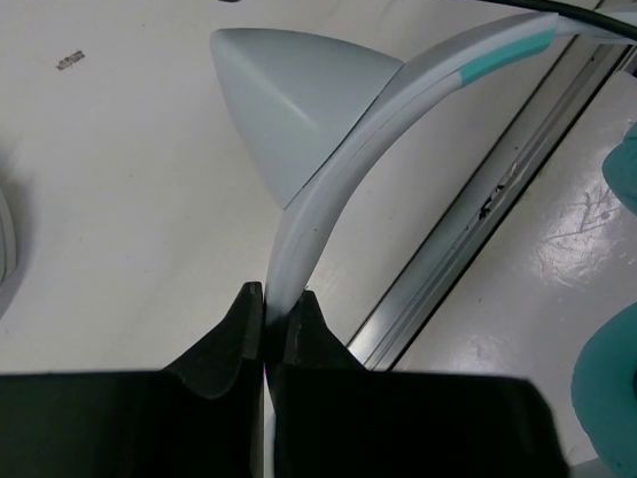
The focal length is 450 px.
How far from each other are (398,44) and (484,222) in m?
0.174

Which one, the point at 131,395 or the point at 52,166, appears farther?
the point at 52,166

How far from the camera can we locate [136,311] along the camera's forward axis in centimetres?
41.3

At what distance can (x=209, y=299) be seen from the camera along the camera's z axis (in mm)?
406

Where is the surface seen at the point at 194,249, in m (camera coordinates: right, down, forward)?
(-0.114, 0.010, 0.411)

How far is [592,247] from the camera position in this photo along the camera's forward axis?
14.39 inches

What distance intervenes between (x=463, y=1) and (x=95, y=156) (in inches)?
14.46

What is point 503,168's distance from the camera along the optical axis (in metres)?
0.387

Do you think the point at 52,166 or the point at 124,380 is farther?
the point at 52,166

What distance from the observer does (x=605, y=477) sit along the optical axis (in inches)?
6.63

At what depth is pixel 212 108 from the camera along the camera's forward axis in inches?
16.51

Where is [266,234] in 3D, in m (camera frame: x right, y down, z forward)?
(-0.047, -0.004, 0.404)

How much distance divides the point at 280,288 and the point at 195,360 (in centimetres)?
4.2

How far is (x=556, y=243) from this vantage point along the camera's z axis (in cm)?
36.9

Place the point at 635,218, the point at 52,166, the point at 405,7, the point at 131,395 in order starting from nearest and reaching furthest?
the point at 131,395, the point at 635,218, the point at 405,7, the point at 52,166

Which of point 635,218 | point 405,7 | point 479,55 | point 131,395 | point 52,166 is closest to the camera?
point 131,395

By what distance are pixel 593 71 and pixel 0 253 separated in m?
0.543

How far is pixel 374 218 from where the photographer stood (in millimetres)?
394

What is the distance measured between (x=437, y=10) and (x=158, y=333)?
0.383m

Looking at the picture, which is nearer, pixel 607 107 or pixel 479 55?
pixel 479 55

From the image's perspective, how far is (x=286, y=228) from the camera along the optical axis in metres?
0.122

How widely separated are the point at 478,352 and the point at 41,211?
425mm

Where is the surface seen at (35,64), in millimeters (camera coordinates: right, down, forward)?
(-288, -177, 445)
